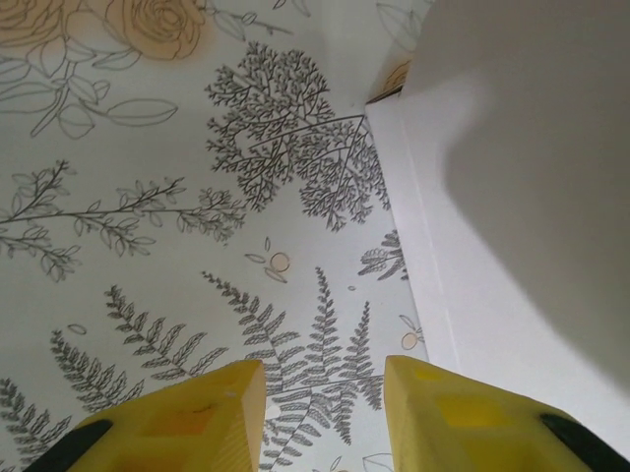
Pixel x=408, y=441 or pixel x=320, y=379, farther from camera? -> pixel x=320, y=379
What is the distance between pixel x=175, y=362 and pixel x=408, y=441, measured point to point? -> about 88 millimetres
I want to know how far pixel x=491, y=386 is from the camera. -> about 73 millimetres
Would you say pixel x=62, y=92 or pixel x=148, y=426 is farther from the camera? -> pixel x=62, y=92
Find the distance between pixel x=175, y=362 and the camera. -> about 130 millimetres
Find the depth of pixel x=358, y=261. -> about 159 millimetres
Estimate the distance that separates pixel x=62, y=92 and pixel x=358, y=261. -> about 116 millimetres
